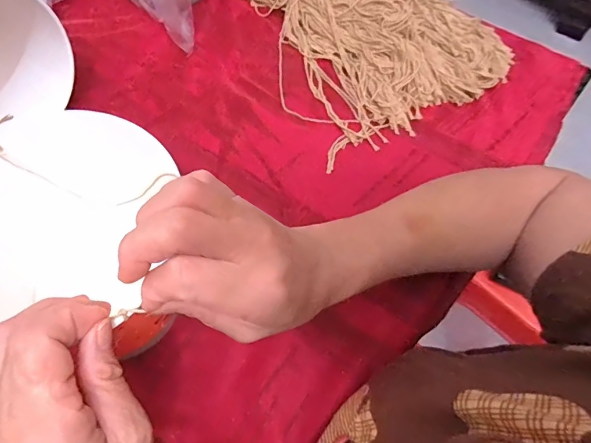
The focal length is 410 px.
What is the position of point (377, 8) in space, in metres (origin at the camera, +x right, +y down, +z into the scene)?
(0.092, -0.248, 0.495)

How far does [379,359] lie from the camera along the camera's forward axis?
1.103 feet

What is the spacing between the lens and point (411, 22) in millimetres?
489

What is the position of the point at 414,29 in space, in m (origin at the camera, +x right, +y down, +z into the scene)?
(0.133, -0.220, 0.491)

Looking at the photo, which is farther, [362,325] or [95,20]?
[95,20]

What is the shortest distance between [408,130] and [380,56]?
0.322 feet

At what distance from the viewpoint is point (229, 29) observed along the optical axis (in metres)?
0.525

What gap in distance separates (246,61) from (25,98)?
25.6cm

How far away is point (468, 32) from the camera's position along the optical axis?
0.509 m

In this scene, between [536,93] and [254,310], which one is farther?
[536,93]

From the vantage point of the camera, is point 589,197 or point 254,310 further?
point 589,197

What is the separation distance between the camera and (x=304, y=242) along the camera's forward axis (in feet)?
0.852

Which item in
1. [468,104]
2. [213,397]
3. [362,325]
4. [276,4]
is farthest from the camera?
[276,4]

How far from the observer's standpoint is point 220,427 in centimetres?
30.0

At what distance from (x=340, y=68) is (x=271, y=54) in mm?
88

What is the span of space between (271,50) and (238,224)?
0.378 metres

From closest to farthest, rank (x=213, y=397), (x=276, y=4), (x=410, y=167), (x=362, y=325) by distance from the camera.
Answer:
(x=213, y=397)
(x=362, y=325)
(x=410, y=167)
(x=276, y=4)

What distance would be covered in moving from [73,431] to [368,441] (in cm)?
18.0

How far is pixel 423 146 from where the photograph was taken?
455mm

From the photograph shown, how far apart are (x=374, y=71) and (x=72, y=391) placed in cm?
44.8

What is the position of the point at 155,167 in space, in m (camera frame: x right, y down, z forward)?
(-0.095, -0.037, 0.264)

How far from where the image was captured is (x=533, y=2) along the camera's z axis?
6.488 ft

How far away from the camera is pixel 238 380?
1.027ft
